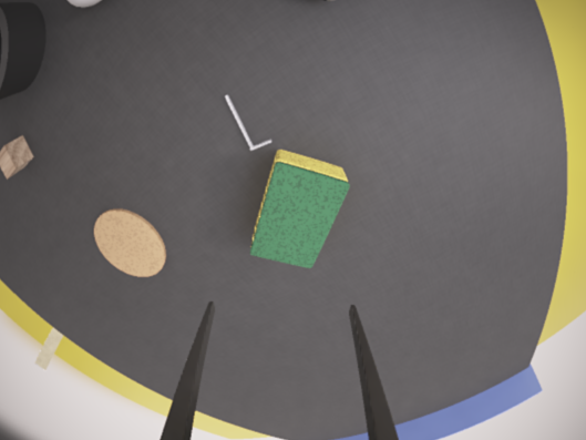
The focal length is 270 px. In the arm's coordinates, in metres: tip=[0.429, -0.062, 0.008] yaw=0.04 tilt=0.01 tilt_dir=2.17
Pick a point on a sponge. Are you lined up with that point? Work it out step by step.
Sponge: pixel (298, 208)
Where the gripper would land: (284, 218)
Error right in the image ≈ 0.010 m
Error up in the image ≈ 0.010 m
Image right, in the arm's axes = (cos(yaw), sin(yaw)) = (cos(0.04), sin(0.04)) = (0.999, 0.040)
Image up, in the arm's axes = (-sin(yaw), cos(yaw)) = (-0.040, 0.999)
Move = error right × image right + error up × image up = 0.010 × (0.999, 0.040) + 0.010 × (-0.040, 0.999) = (0.010, 0.010) m
Target = tip + move = (0.429, -0.062) + (0.010, 0.010) = (0.439, -0.052) m
Length of the move = √(0.010² + 0.010²) = 0.014 m
Lined up (within 0.02 m)? 0.014 < 0.02, so yes
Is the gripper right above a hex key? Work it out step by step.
Hex key: pixel (243, 129)
Where the gripper would land: (284, 218)
Error right in the image ≈ -0.035 m
Error up in the image ≈ 0.062 m
Image right, in the arm's axes = (cos(yaw), sin(yaw)) = (cos(0.04), sin(0.04)) = (0.999, 0.040)
Image up, in the arm's axes = (-sin(yaw), cos(yaw)) = (-0.040, 0.999)
Move = error right × image right + error up × image up = -0.035 × (0.999, 0.040) + 0.062 × (-0.040, 0.999) = (-0.037, 0.061) m
Target = tip + move = (0.429, -0.062) + (-0.037, 0.061) = (0.392, -0.001) m
Length of the move = √((-0.037)² + 0.061²) = 0.071 m
Lined up (within 0.02 m)? 0.071 ≥ 0.02, so no
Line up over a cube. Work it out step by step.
Cube: pixel (14, 156)
Where the gripper would land: (284, 218)
Error right in the image ≈ -0.288 m
Error up in the image ≈ 0.069 m
Image right, in the arm's axes = (cos(yaw), sin(yaw)) = (cos(0.04), sin(0.04)) = (0.999, 0.040)
Image up, in the arm's axes = (-sin(yaw), cos(yaw)) = (-0.040, 0.999)
Move = error right × image right + error up × image up = -0.288 × (0.999, 0.040) + 0.069 × (-0.040, 0.999) = (-0.290, 0.057) m
Target = tip + move = (0.429, -0.062) + (-0.290, 0.057) = (0.139, -0.005) m
Length of the move = √((-0.290)² + 0.057²) = 0.296 m
Lined up to begin with (within 0.02 m)? 0.296 ≥ 0.02, so no
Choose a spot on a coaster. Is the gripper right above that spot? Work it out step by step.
Coaster: pixel (130, 243)
Where the gripper would land: (284, 218)
Error right in the image ≈ -0.169 m
Error up in the image ≈ -0.054 m
Image right, in the arm's axes = (cos(yaw), sin(yaw)) = (cos(0.04), sin(0.04)) = (0.999, 0.040)
Image up, in the arm's axes = (-sin(yaw), cos(yaw)) = (-0.040, 0.999)
Move = error right × image right + error up × image up = -0.169 × (0.999, 0.040) + (-0.054) × (-0.040, 0.999) = (-0.167, -0.061) m
Target = tip + move = (0.429, -0.062) + (-0.167, -0.061) = (0.262, -0.123) m
Length of the move = √((-0.167)² + (-0.061)²) = 0.178 m
Lined up (within 0.02 m)? 0.178 ≥ 0.02, so no
